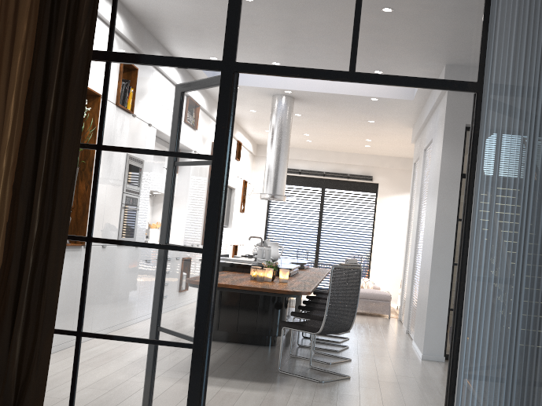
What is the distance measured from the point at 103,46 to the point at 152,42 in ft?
0.91

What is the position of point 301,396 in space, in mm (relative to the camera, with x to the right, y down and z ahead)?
(237, 1503, 5350)

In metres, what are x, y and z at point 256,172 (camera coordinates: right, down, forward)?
(-0.35, -0.72, 16.54)

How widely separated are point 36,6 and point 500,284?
2779 millimetres

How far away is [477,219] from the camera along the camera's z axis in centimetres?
343

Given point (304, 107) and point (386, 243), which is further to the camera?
point (386, 243)

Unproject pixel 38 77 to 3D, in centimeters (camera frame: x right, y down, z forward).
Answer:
(-118, -64, 366)

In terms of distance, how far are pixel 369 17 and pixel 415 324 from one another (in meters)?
5.78

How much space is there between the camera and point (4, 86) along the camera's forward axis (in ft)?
12.1

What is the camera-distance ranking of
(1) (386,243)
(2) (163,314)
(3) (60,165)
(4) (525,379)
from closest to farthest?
(4) (525,379) → (3) (60,165) → (2) (163,314) → (1) (386,243)

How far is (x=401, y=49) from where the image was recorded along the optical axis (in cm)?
377

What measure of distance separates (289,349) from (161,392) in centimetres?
346

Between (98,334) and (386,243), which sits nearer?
(98,334)

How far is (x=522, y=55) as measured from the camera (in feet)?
11.3

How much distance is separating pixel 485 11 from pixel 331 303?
3044 mm

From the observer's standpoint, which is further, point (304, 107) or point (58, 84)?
point (304, 107)

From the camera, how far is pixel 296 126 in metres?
13.3

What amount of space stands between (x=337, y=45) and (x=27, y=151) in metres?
1.72

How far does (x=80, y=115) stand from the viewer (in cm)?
357

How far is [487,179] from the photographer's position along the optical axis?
135 inches

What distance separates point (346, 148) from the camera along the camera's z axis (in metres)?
15.7

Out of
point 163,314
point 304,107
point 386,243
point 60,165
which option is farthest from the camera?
point 386,243

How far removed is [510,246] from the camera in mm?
3394
